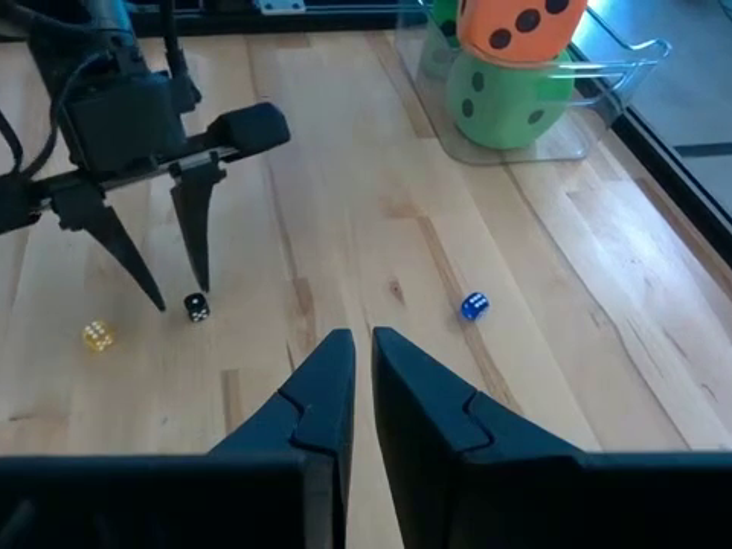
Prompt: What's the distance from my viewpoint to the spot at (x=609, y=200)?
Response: 45.3 cm

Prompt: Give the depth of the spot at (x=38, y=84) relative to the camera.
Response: 45.0 cm

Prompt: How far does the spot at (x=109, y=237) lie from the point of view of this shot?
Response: 26.7 cm

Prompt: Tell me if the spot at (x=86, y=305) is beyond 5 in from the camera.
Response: yes

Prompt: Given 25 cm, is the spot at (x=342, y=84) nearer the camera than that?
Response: no

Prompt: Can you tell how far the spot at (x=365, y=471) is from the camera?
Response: 28.1 cm

